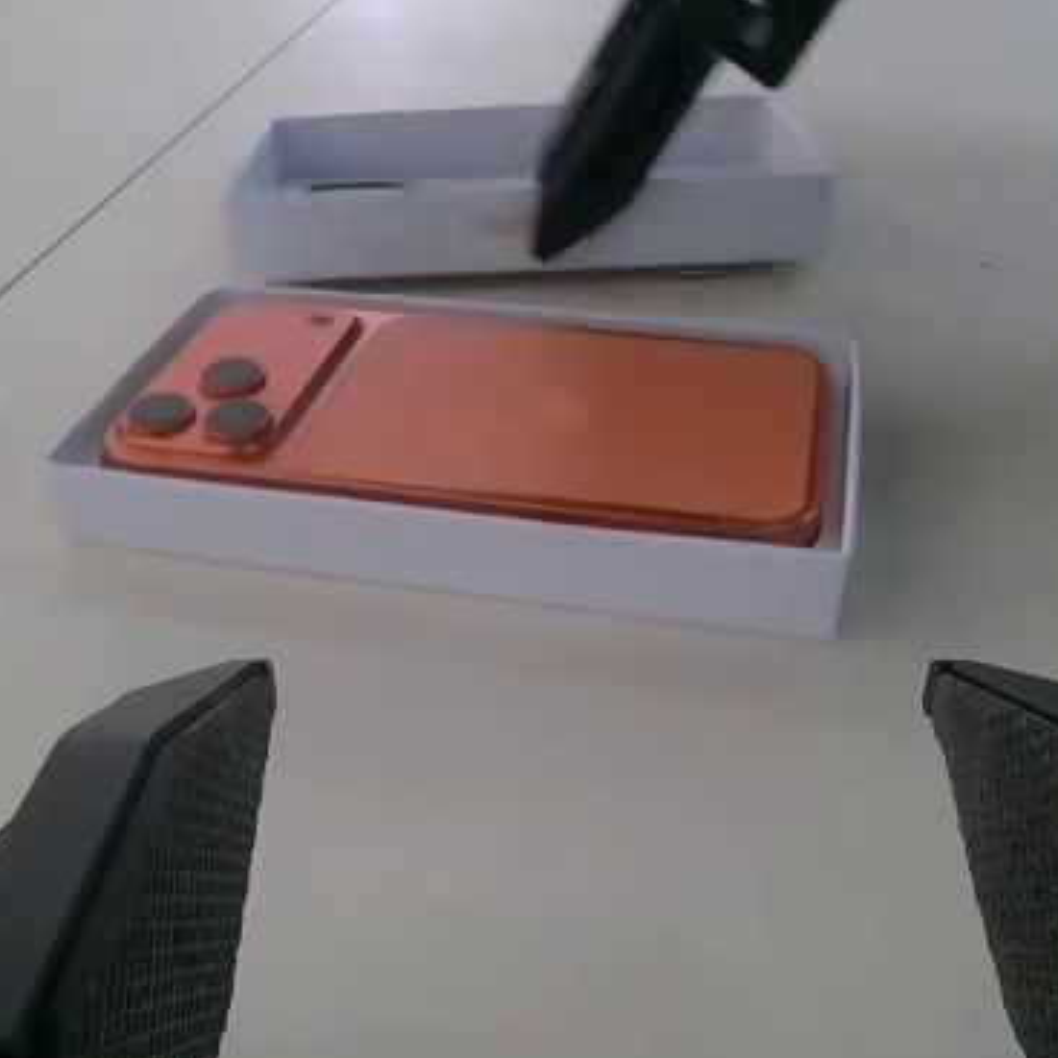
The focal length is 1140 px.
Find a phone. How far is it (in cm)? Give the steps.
Location: (433, 407)
Edges: (151, 381), (825, 449)
Span in the image = √((825 − 151)² + (449 − 381)²) = 677 px
Actual span ≈ 15.7 cm
Depth = focal length × actual span / span in the image = 1140 × 15.7 / 677 = 26.4 cm
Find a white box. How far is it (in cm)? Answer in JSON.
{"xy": [756, 586], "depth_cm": 22.5}
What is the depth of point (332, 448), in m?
0.25
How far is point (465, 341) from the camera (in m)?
0.28
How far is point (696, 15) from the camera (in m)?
0.28
